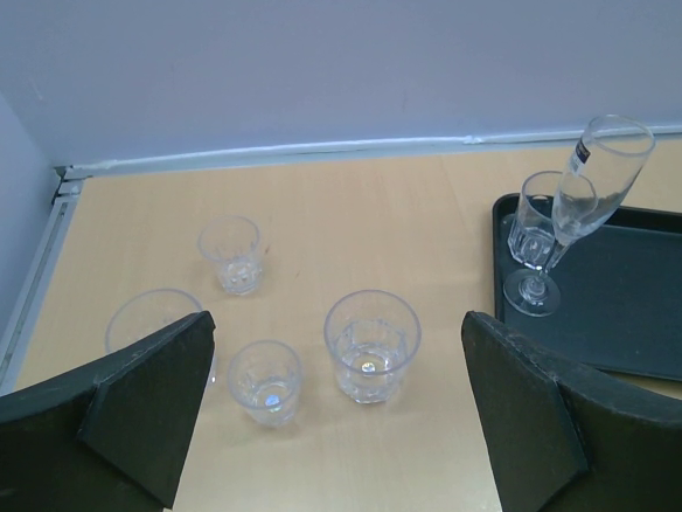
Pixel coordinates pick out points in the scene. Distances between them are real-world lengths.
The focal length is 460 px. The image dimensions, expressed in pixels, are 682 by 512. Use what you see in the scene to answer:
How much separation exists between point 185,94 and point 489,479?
22.75 inches

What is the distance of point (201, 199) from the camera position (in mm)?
618

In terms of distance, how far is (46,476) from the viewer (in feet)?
0.232

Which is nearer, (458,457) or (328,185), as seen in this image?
(458,457)

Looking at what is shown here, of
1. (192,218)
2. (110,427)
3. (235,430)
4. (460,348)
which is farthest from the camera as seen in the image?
(192,218)

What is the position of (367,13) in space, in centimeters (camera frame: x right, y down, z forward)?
(3.2, -29.1, 55.5)

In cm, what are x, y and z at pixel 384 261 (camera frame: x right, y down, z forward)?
(5.3, 0.7, 55.0)

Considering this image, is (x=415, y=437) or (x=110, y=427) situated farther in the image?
(x=415, y=437)

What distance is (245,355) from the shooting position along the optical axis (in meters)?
0.428

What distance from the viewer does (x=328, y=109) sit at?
651 mm

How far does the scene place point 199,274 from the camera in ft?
1.774

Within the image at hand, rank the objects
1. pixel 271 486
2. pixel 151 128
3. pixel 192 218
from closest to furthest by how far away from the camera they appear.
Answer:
pixel 271 486, pixel 192 218, pixel 151 128

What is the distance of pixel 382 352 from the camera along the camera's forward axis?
1.544 feet

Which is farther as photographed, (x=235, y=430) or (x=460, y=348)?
(x=460, y=348)

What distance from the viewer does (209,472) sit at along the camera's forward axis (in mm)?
402

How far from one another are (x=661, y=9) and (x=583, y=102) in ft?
0.453

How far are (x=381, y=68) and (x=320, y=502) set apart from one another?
0.517 meters

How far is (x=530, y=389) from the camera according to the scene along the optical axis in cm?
9.4

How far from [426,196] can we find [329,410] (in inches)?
12.53

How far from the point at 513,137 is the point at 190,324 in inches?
26.78

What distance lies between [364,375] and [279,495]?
12.8 centimetres

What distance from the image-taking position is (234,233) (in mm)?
513

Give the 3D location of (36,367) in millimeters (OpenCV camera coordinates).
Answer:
(-311, 114, 470)
